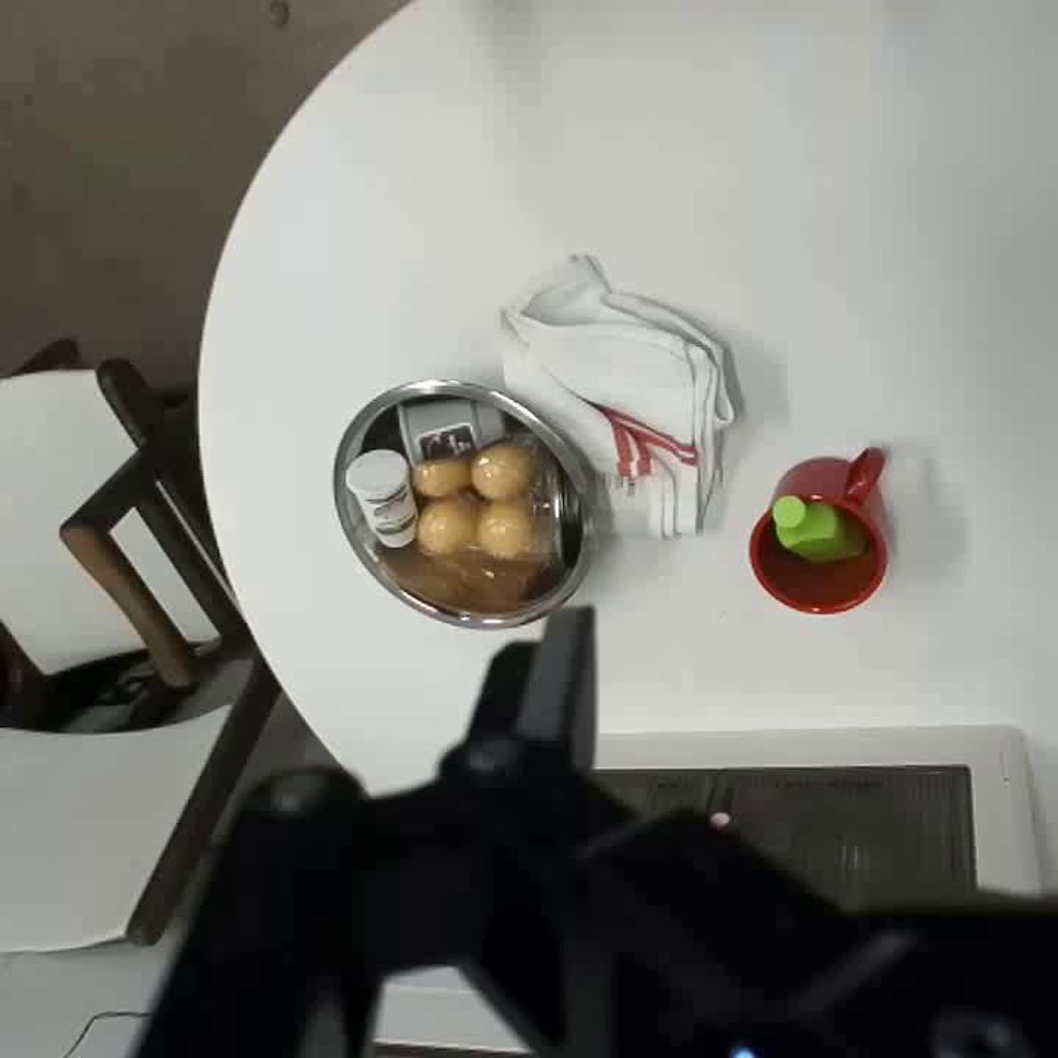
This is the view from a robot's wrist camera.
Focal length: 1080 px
Compute the norm of the vector from the green bottle located at (816, 531) to the metal bowl located at (573, 504). Answer: 17.6 centimetres
Is the breadth of the white cloth smaller than 6 centimetres? (yes/no) Answer: No
I'm curious how long the white cloth is. Answer: 19.5 centimetres
